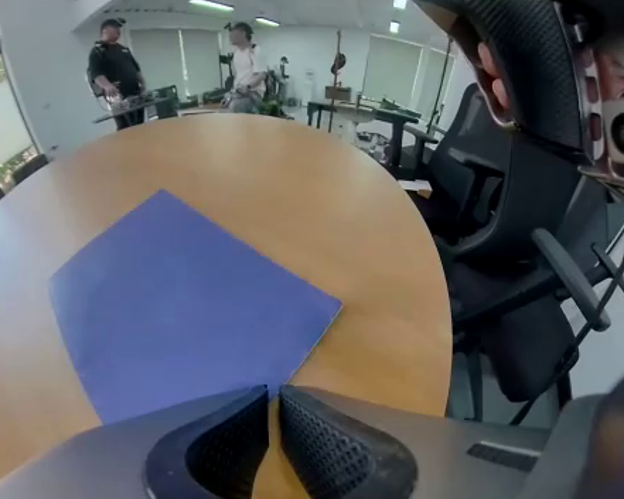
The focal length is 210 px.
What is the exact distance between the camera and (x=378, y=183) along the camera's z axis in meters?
0.298

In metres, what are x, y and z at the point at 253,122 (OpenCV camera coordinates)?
(-0.131, -0.316, 0.485)

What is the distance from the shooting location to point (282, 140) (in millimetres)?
387

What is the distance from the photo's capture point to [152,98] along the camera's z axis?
150.7 centimetres

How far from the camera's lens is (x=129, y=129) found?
487 millimetres

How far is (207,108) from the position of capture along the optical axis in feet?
7.605

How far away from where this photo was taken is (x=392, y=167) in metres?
1.130

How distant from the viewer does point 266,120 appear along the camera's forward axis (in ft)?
1.640

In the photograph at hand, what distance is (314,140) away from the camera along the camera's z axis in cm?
40.5

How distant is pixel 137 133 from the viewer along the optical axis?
44.3 cm
